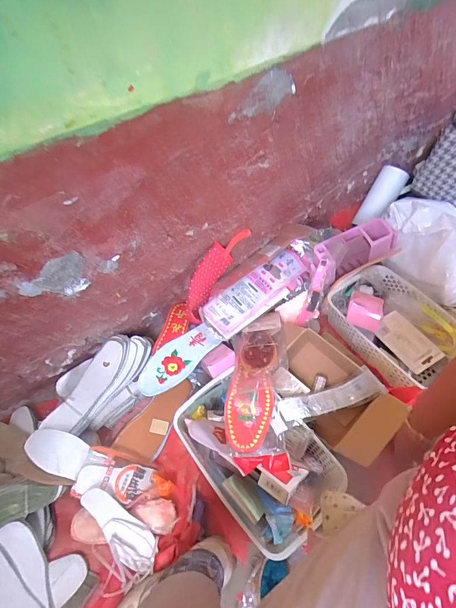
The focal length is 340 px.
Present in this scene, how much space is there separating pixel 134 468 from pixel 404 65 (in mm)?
1008

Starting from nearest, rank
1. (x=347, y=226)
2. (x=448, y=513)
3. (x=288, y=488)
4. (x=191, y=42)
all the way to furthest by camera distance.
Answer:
(x=448, y=513), (x=191, y=42), (x=288, y=488), (x=347, y=226)

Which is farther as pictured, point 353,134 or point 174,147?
point 353,134

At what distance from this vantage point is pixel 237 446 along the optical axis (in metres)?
0.57

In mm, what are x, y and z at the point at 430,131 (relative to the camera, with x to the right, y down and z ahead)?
(594, -507, 986)

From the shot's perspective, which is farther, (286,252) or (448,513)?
(286,252)

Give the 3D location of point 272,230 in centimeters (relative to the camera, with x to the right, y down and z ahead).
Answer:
(11.6, -19.2, 87.4)

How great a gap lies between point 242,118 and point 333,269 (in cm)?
37.8

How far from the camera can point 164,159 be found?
55.2 cm

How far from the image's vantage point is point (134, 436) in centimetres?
68.8

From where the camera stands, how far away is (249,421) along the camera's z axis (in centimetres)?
60.1

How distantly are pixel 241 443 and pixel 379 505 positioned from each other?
0.31 m

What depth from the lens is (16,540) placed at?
583mm

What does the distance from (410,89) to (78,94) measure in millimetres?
768

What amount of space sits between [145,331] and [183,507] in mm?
398

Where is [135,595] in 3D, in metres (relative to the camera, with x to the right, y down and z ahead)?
(-0.149, 0.469, 0.540)

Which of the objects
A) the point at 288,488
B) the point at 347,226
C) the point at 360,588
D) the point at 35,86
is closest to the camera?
the point at 360,588

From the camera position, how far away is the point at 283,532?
0.55 meters

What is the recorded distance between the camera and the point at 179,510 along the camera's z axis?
0.64 meters

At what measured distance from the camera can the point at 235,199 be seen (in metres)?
0.71

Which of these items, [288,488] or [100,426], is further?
[100,426]

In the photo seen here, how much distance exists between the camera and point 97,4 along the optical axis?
38.6 centimetres

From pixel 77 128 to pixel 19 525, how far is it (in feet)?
2.18
